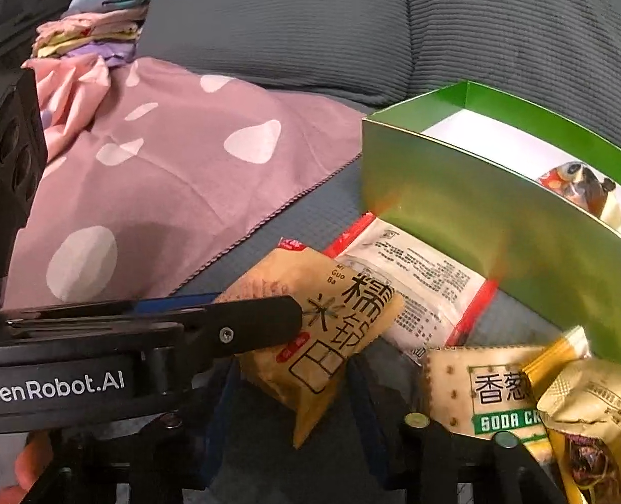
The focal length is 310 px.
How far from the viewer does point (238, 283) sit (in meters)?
0.14

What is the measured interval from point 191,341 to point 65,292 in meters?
0.18

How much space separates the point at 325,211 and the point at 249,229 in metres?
0.06

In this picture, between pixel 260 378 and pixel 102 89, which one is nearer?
pixel 260 378

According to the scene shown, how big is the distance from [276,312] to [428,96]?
0.20 m

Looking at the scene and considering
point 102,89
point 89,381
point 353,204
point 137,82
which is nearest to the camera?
point 89,381

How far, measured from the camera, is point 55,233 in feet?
0.70

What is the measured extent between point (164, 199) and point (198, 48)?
377mm

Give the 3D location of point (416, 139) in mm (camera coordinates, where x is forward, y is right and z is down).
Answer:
(148, 55, -59)

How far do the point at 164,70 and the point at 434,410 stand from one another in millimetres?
633

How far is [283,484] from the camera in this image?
10.0cm

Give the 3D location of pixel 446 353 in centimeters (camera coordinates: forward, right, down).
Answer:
(11.9, 5.9, 4.2)

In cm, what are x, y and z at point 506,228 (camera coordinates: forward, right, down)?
(13.6, 10.0, -1.4)

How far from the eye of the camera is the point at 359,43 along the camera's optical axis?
1.092 feet

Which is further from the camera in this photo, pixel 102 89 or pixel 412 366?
pixel 102 89

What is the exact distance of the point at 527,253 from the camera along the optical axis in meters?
0.13

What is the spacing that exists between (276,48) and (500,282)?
407mm

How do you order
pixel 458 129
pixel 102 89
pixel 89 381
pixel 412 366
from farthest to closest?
1. pixel 102 89
2. pixel 458 129
3. pixel 412 366
4. pixel 89 381

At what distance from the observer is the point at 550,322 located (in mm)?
137

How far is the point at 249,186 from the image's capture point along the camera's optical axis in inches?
9.88

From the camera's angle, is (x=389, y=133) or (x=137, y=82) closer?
(x=389, y=133)

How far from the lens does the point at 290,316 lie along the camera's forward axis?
0.375 ft

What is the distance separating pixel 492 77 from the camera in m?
0.26
